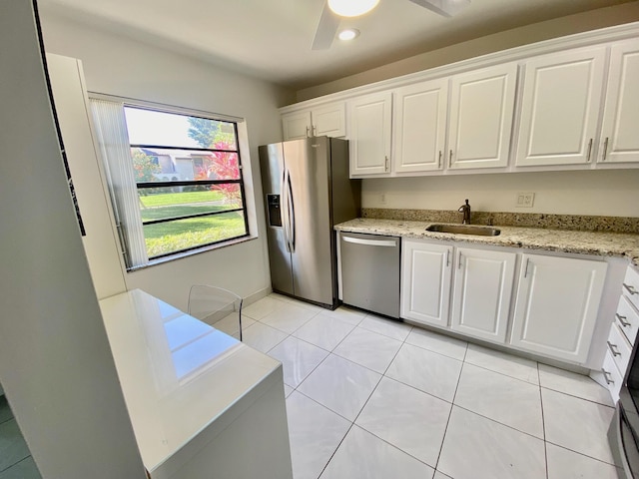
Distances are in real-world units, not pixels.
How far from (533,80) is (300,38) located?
1.71 m

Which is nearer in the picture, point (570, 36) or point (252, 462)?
point (252, 462)

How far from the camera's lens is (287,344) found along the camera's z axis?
2.33 m

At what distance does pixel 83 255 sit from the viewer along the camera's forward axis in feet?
1.45

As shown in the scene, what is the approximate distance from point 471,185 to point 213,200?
2489mm

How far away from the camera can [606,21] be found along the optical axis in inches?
73.4

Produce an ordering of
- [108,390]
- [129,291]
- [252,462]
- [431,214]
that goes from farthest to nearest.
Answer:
[431,214] → [129,291] → [252,462] → [108,390]

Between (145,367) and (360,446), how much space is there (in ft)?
3.86

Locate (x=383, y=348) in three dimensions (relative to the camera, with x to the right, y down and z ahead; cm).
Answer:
(53, 91, 223)

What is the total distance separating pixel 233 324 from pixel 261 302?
523 mm

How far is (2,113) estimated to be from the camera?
1.19 feet

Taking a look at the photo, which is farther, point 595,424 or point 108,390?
point 595,424

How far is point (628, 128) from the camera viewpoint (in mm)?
1671

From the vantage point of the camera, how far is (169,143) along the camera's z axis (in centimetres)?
237

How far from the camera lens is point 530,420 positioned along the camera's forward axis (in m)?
1.56

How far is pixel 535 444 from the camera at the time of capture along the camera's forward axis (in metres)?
1.42

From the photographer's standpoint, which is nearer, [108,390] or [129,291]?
[108,390]

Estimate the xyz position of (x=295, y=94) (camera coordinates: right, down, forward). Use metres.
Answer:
(-0.31, -1.84, 3.40)

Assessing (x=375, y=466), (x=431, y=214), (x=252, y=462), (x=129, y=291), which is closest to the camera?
(x=252, y=462)

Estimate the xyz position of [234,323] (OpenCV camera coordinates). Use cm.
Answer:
(-85, 84, 267)

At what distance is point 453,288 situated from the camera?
2174 mm

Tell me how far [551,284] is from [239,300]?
210 cm

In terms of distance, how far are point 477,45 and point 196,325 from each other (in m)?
2.97
